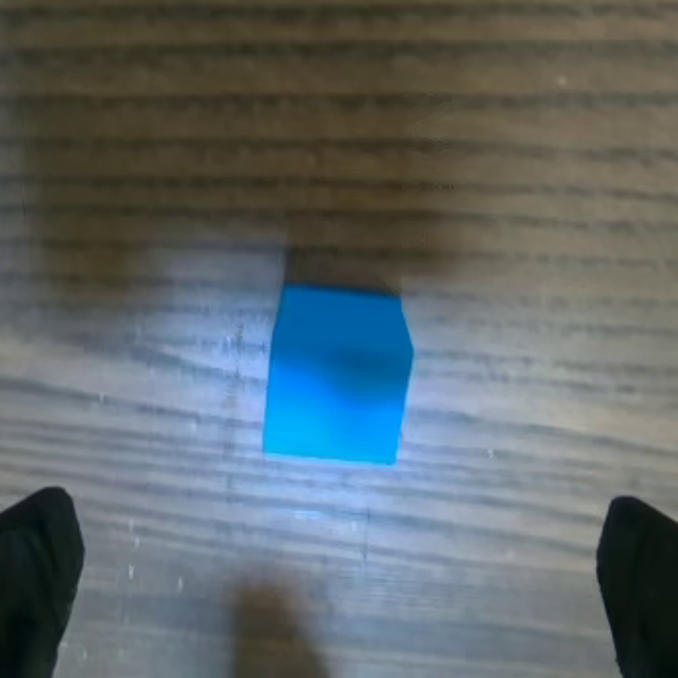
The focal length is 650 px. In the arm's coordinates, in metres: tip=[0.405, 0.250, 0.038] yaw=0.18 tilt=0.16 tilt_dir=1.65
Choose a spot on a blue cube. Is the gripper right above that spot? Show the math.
Blue cube: pixel (340, 368)
Where the gripper would land: (336, 439)
Gap right in the picture ≈ 0.001 m
Gap up in the picture ≈ 0.014 m
Picture right, in the arm's axes = (cos(yaw), sin(yaw)) = (cos(0.18), sin(0.18)) = (0.984, 0.179)
Picture up, in the arm's axes = (-sin(yaw), cos(yaw)) = (-0.179, 0.984)
Move = gap right · picture right + gap up · picture up = 0.001 · (0.984, 0.179) + 0.014 · (-0.179, 0.984) = (-0.002, 0.014) m
Target = tip + move = (0.405, 0.250) + (-0.002, 0.014) = (0.403, 0.264) m
Length of the move = √((-0.002)² + 0.014²) = 0.014 m
Lined up (within 0.02 m)? 0.014 < 0.02, so yes
